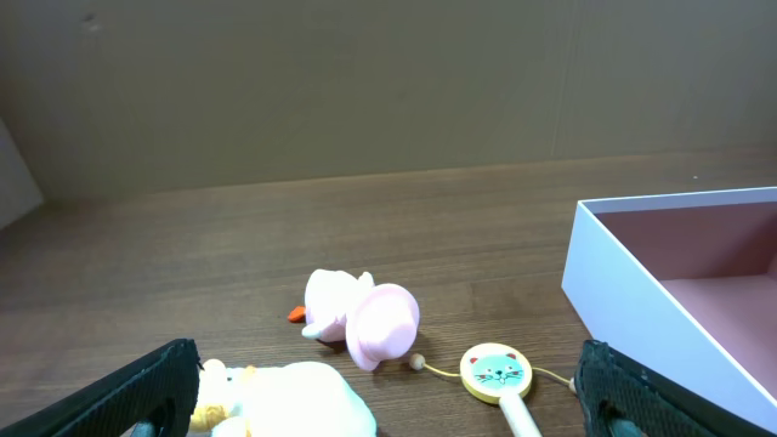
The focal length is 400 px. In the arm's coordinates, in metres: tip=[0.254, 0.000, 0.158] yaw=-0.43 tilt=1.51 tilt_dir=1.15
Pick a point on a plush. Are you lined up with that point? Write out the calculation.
Plush: at (295, 399)
Going straight down, the gripper lands: below the picture
Offset right in the picture ~ -0.058 m
Offset up in the picture ~ 0.068 m
Picture right, in the arm's axes = (cos(yaw), sin(yaw)) = (cos(-0.43), sin(-0.43)) = (0.909, -0.417)
Picture up, in the arm's axes = (-sin(yaw), cos(yaw)) = (0.417, 0.909)
Move = offset right * picture right + offset up * picture up = -0.058 * (0.909, -0.417) + 0.068 * (0.417, 0.909) = (-0.024, 0.086) m
Goal = tip + move = (0.254, 0.000) + (-0.024, 0.086) = (0.230, 0.086) m
Length of the move = sqrt((-0.024)**2 + 0.086**2) = 0.089 m
Lined up (within 0.02 m)? 0.089 >= 0.02, so no
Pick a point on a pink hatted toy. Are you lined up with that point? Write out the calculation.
Pink hatted toy: at (362, 313)
Going straight down, the gripper lands: below the picture
Offset right in the picture ~ -0.027 m
Offset up in the picture ~ 0.144 m
Picture right, in the arm's axes = (cos(yaw), sin(yaw)) = (cos(-0.43), sin(-0.43)) = (0.909, -0.417)
Picture up, in the arm's axes = (-sin(yaw), cos(yaw)) = (0.417, 0.909)
Move = offset right * picture right + offset up * picture up = -0.027 * (0.909, -0.417) + 0.144 * (0.417, 0.909) = (0.036, 0.142) m
Goal = tip + move = (0.254, 0.000) + (0.036, 0.142) = (0.290, 0.142) m
Length of the move = sqrt(0.036**2 + 0.142**2) = 0.146 m
Lined up (within 0.02 m)? 0.146 >= 0.02, so no
